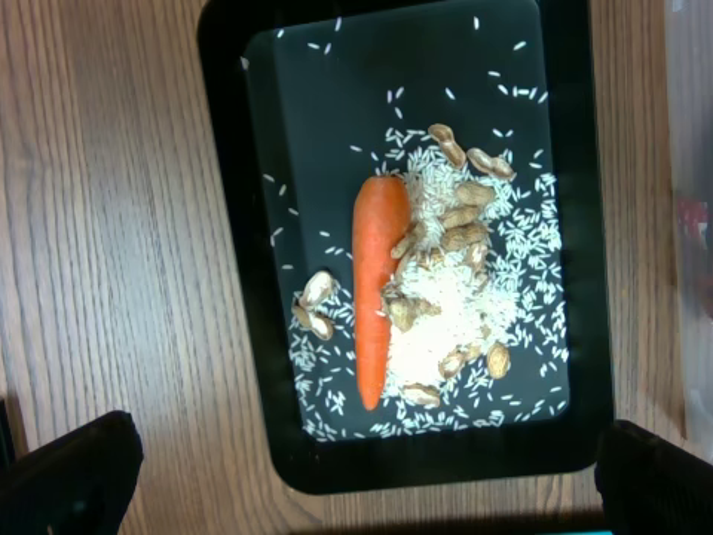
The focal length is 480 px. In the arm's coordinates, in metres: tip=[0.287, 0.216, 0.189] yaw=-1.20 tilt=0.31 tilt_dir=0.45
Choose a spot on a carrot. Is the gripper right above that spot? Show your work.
Carrot: at (383, 207)
Going straight down, the gripper lands at: (377, 287)
Gap right in the picture: about 0.003 m
Gap up in the picture: about 0.043 m
Picture right, in the arm's axes = (cos(yaw), sin(yaw)) = (cos(-1.20), sin(-1.20)) = (0.362, -0.932)
Picture up, in the arm's axes = (-sin(yaw), cos(yaw)) = (0.932, 0.362)
Move = gap right * picture right + gap up * picture up = 0.003 * (0.362, -0.932) + 0.043 * (0.932, 0.362) = (0.041, 0.013) m
New position = tip + move = (0.287, 0.216) + (0.041, 0.013) = (0.328, 0.229) m
Length of the move = sqrt(0.041^2 + 0.013^2) = 0.043 m
Lined up (within 0.02 m)? 0.043 >= 0.02, so no
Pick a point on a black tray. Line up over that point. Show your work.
Black tray: at (548, 446)
Going straight down, the gripper lands at: (377, 287)
Gap right in the picture: about 0.105 m
Gap up in the picture: about -0.102 m
Picture right, in the arm's axes = (cos(yaw), sin(yaw)) = (cos(-1.20), sin(-1.20)) = (0.362, -0.932)
Picture up, in the arm's axes = (-sin(yaw), cos(yaw)) = (0.932, 0.362)
Move = gap right * picture right + gap up * picture up = 0.105 * (0.362, -0.932) + (-0.102) * (0.932, 0.362) = (-0.057, -0.135) m
New position = tip + move = (0.287, 0.216) + (-0.057, -0.135) = (0.230, 0.081) m
Length of the move = sqrt((-0.057)^2 + (-0.135)^2) = 0.147 m
Already lined up (within 0.02 m)? 0.147 >= 0.02, so no
